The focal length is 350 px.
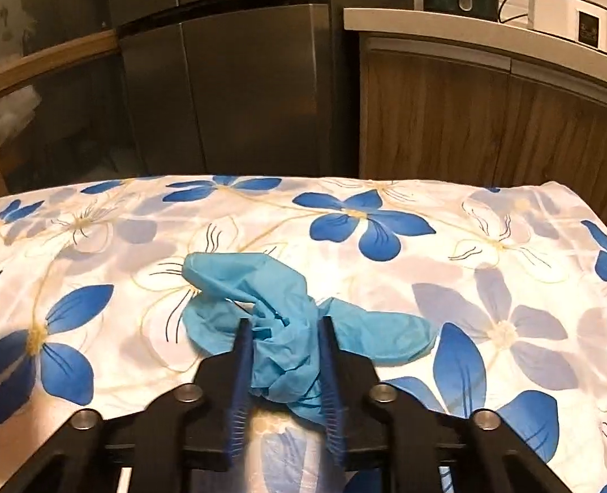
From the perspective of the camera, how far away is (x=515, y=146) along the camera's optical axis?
1.855 ft

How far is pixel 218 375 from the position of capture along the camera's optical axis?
8.5 cm

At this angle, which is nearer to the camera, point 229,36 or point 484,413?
point 484,413

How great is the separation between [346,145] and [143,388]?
71.4 cm

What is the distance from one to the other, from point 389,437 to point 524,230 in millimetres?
245

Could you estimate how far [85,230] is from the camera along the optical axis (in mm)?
230

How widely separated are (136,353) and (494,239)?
0.244m

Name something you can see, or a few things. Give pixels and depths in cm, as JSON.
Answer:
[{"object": "floral-clothed bench", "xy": [543, 292], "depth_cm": 18.5}]

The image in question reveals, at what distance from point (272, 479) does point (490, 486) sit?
0.078 meters

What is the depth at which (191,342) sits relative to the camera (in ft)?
0.485

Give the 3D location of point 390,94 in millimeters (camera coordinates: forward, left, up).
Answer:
(658, -184, 317)

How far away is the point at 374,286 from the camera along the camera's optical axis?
17.9 cm

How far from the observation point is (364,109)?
0.712 metres

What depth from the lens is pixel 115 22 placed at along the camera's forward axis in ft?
2.523

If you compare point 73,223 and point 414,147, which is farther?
point 414,147

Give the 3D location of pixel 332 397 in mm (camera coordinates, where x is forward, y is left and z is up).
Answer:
(80, -8, -38)

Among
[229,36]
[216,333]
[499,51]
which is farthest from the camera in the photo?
[229,36]

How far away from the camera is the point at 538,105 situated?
19.44 inches
